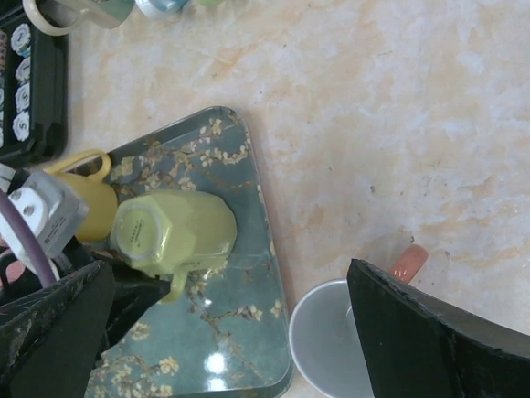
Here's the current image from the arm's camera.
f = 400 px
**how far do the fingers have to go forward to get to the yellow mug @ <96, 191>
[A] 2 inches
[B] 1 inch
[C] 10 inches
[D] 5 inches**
[C]

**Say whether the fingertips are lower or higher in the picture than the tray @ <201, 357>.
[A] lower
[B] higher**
[B]

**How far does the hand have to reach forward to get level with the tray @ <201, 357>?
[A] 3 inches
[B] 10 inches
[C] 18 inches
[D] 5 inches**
[A]

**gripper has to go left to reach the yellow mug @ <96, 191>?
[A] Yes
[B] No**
[A]

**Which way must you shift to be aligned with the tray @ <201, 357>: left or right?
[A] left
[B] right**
[A]

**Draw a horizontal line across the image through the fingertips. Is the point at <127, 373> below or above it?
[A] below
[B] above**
[A]

